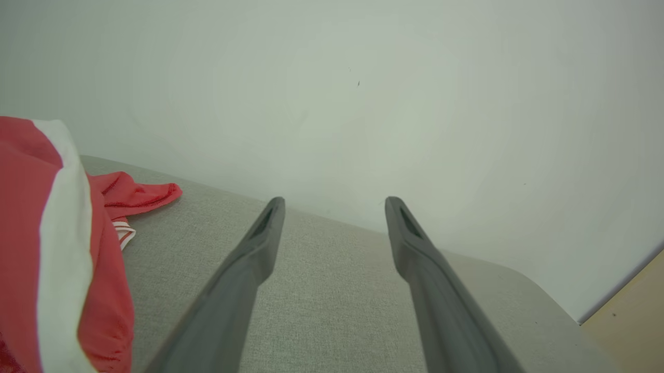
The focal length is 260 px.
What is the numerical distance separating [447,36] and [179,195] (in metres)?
0.552

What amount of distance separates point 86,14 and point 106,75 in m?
0.099

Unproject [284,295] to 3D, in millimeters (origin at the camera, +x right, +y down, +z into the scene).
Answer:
(-47, 121, 261)

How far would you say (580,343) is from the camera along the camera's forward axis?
15.60 inches

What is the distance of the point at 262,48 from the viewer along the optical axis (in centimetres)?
45.9

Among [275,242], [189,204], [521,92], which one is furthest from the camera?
[521,92]

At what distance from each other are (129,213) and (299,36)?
389 mm

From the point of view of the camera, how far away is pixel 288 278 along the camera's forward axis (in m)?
0.281

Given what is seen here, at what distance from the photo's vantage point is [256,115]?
506 millimetres

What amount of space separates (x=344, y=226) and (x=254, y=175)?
0.241m

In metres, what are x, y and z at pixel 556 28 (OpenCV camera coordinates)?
(0.486, -0.322, 0.515)

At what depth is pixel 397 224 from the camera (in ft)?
0.282

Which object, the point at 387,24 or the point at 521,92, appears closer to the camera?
the point at 387,24

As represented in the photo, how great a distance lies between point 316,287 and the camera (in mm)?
286

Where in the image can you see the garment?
(21, 233)

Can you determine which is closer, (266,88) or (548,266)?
(266,88)

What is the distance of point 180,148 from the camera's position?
511 millimetres

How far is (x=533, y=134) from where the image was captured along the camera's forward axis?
2.003ft
